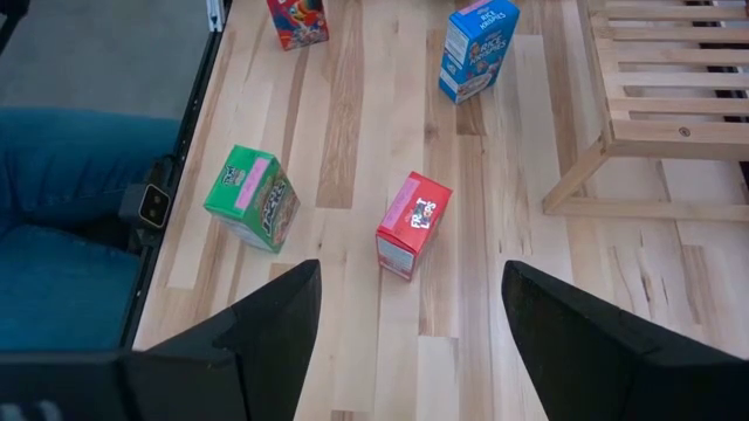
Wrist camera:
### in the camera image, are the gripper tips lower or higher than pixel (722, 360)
Higher.

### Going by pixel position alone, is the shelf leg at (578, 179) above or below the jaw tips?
Above.

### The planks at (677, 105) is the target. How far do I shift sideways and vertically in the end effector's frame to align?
24.6 cm to the right and 3.0 cm up.

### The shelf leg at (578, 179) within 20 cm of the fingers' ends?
No.

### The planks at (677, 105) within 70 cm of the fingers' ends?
Yes.

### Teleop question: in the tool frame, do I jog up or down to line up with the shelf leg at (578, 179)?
Down.

